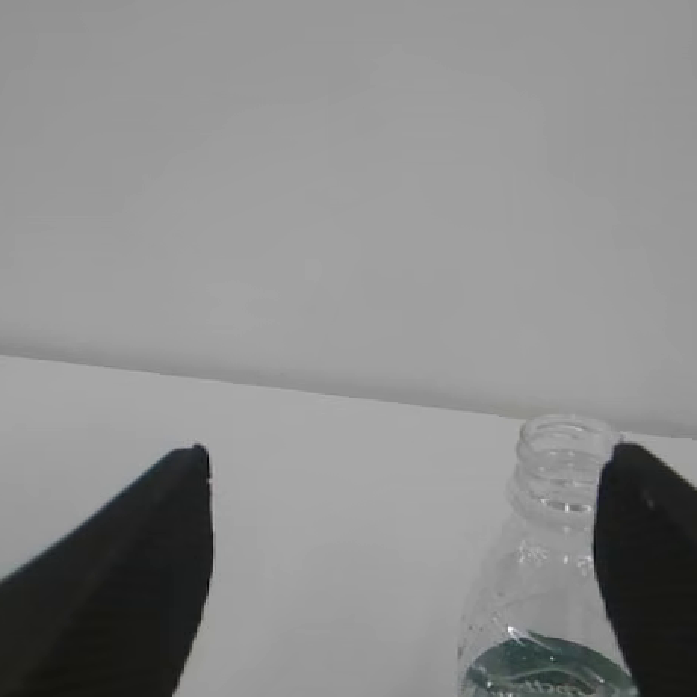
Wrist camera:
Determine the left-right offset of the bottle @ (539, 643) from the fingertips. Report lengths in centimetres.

4.0 centimetres right, more or less.

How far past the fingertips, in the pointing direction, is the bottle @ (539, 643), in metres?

0.051 metres forward.

